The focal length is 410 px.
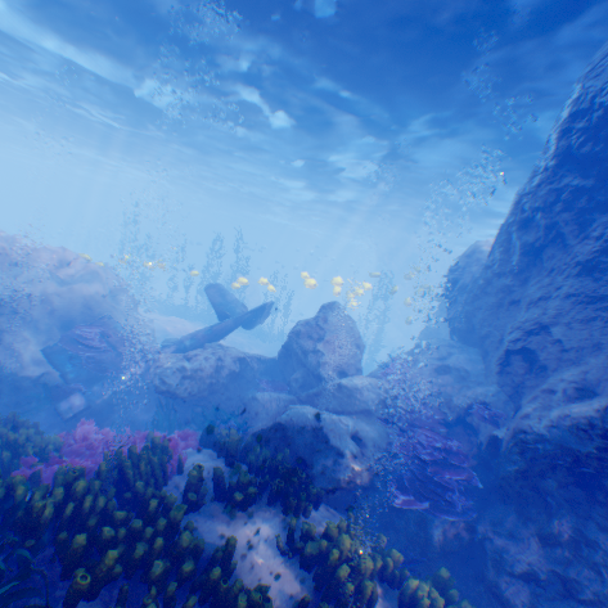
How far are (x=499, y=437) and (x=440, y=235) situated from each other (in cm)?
3561

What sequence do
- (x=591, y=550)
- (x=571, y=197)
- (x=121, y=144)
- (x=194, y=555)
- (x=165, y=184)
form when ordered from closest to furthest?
(x=194, y=555) < (x=591, y=550) < (x=571, y=197) < (x=121, y=144) < (x=165, y=184)

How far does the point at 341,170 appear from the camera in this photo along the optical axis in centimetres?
2643

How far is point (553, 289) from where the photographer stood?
9592 mm

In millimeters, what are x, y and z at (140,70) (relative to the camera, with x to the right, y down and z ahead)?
(-7224, -10236, 17850)

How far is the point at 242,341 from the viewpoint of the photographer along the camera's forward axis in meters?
30.2

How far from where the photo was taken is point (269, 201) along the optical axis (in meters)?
45.2

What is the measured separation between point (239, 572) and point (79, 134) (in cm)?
3817

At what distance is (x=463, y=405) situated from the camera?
35.1 ft

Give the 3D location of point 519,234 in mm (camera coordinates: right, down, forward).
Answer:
(5538, -1780, 11195)

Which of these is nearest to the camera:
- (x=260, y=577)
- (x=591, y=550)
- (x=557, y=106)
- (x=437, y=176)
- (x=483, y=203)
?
(x=260, y=577)

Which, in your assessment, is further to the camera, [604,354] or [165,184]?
[165,184]

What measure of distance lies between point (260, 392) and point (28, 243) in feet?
40.0

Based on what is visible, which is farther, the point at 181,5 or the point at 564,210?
the point at 181,5

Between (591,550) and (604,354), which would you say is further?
(604,354)

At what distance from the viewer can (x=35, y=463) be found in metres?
6.40

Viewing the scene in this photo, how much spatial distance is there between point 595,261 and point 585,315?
112 cm

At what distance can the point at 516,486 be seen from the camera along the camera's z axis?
24.4 feet

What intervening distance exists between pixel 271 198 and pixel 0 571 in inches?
1629

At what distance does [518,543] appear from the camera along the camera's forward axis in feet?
23.5

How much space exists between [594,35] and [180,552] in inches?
532

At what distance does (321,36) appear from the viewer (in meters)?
12.5

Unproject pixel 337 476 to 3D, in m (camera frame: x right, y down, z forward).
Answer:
(0.65, 3.53, 8.37)
